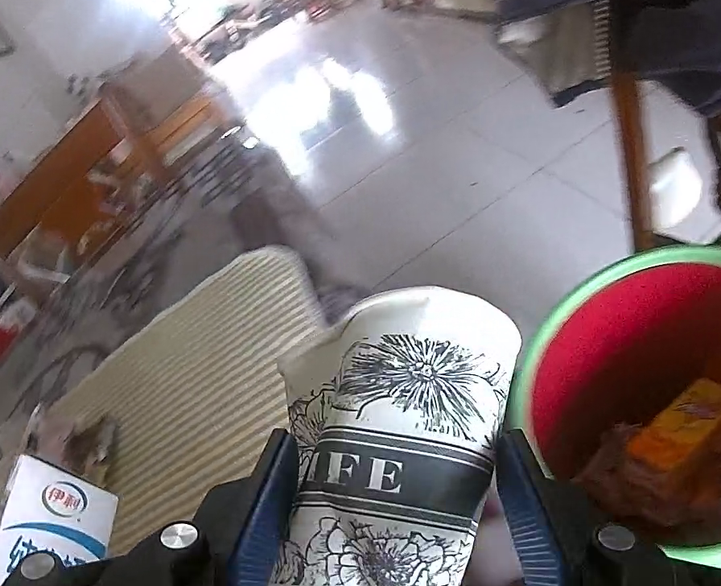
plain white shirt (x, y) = No plain white shirt visible
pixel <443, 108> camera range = 206.1 centimeters
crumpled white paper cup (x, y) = <394, 462>
